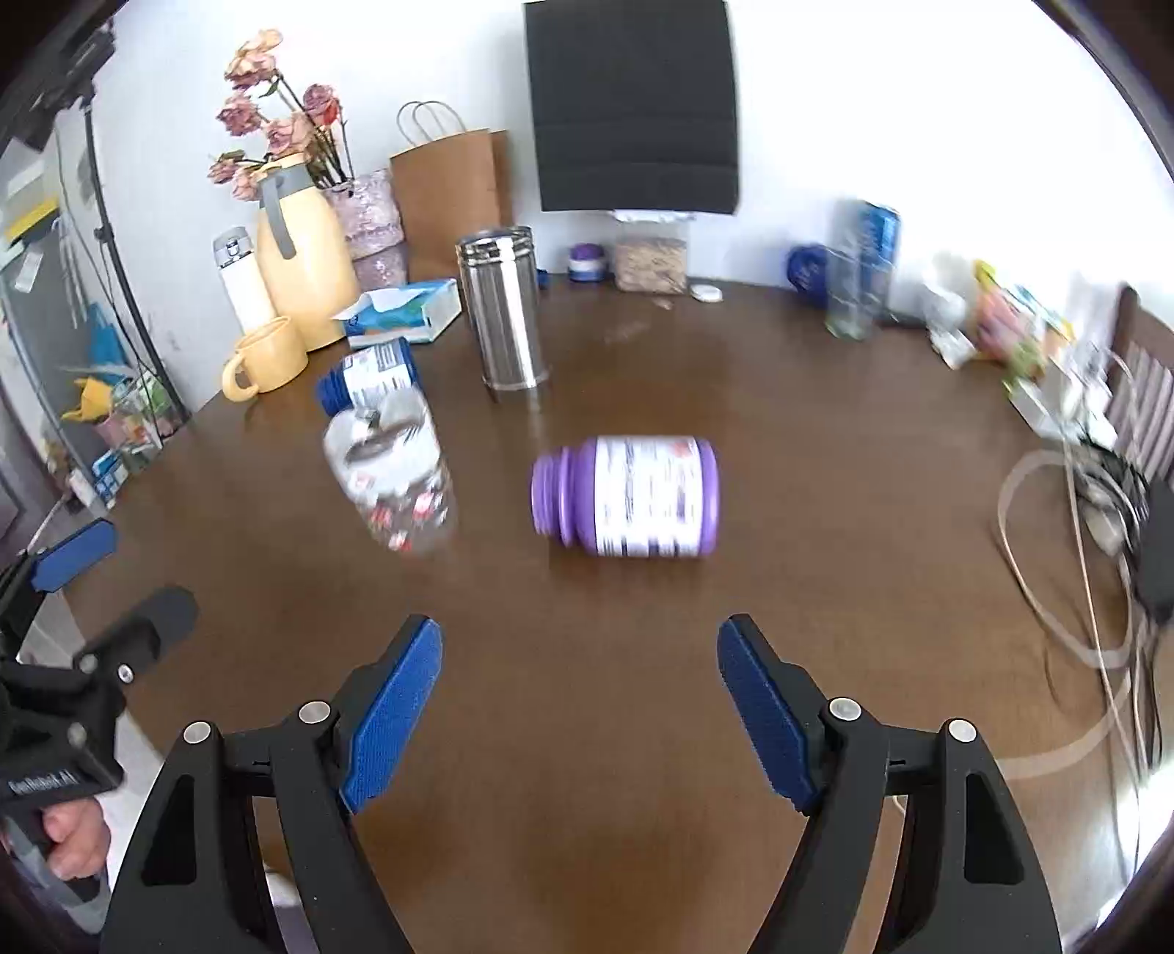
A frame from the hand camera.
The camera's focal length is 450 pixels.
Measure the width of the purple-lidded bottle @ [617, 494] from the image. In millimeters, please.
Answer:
65 mm
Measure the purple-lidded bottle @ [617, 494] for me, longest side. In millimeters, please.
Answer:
101 mm
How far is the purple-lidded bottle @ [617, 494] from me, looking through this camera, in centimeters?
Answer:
23.2 cm
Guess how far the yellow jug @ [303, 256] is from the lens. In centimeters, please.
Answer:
47.0 cm
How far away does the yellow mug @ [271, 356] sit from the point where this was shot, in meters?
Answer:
0.472 m
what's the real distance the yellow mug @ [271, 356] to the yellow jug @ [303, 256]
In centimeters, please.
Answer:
14.8 cm
